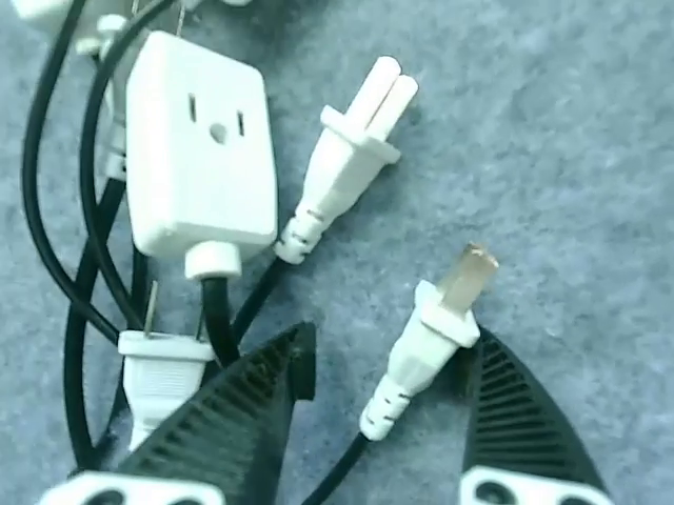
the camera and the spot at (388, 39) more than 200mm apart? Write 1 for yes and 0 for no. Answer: 0
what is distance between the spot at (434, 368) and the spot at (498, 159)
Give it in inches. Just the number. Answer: 2.1
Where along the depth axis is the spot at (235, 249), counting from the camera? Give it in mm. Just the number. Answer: 102
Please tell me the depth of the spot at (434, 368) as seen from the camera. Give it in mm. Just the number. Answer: 106
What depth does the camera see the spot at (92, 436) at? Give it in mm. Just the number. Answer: 141
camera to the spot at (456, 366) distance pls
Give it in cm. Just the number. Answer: 11.9
